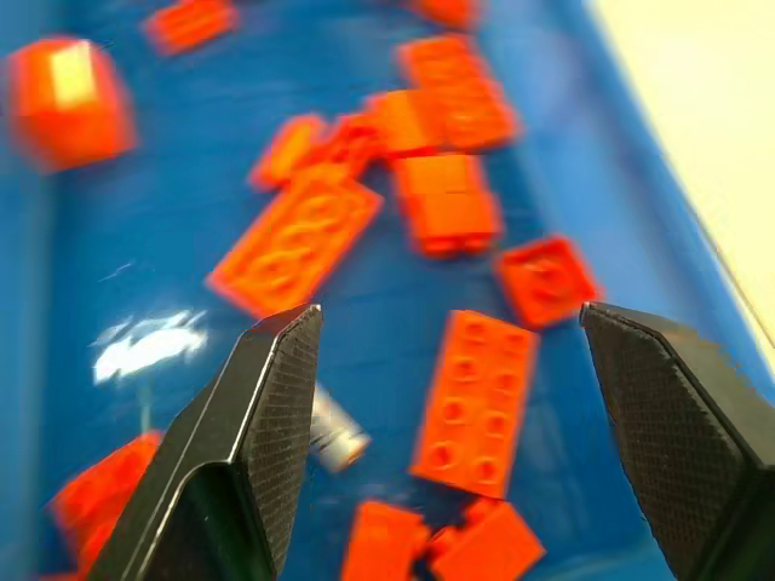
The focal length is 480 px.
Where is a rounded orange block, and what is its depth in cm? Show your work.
Position in the image: (70, 115)
Endpoints: (54, 38), (82, 165)
Size in the image = √((82 − 54)² + (165 − 38)²) = 130 px
Physical size ≈ 4.8 cm
Distance from the camera = focal length × physical size ÷ size in the image = 480 × 4.8 ÷ 130 = 17.7 cm
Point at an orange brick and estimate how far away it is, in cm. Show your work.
Position in the image: (477, 398)
Endpoints: (456, 487), (497, 320)
Size in the image = √((497 − 456)² + (487 − 320)²) = 172 px
Physical size ≈ 5.6 cm
Distance from the camera = focal length × physical size ÷ size in the image = 480 × 5.6 ÷ 172 = 15.6 cm
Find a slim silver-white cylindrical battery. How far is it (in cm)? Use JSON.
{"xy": [340, 441], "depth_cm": 14.6}
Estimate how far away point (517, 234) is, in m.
0.19
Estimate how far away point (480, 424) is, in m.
0.15
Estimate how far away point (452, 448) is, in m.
0.15
